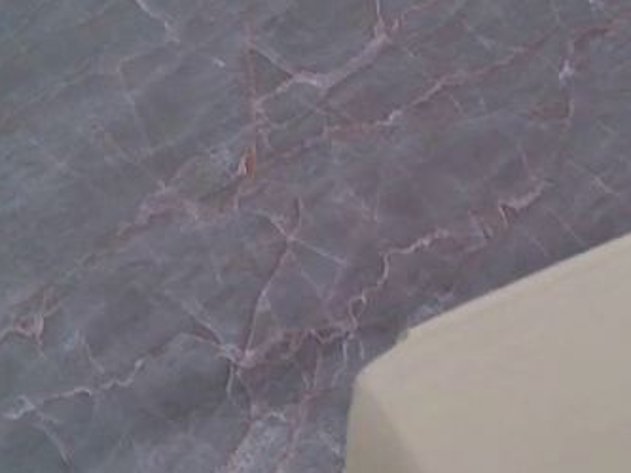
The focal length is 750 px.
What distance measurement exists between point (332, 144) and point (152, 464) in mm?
96

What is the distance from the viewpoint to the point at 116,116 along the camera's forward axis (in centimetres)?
21.6

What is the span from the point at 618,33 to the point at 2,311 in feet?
0.620

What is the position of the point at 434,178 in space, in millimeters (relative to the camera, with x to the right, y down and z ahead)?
(33, -16, 205)

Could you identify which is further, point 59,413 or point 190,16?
point 190,16

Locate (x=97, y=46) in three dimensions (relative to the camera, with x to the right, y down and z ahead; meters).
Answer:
(-0.061, -0.053, 0.224)

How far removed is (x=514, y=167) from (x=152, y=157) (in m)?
0.099

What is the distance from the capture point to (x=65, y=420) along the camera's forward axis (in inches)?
7.39

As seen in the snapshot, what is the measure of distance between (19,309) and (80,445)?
0.039 m

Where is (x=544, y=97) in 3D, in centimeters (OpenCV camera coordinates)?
(6.6, -4.0, 21.2)

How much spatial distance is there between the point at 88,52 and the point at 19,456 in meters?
0.112

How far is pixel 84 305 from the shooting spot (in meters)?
0.197

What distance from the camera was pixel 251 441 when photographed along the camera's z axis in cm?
18.3

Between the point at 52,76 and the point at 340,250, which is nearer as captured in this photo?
the point at 340,250

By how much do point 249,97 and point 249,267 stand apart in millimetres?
50

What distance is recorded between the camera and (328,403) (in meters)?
0.186

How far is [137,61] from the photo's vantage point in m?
0.222

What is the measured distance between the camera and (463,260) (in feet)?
0.646

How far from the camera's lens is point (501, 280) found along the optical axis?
19.4 centimetres

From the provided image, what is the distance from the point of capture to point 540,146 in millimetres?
207

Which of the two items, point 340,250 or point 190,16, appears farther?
point 190,16
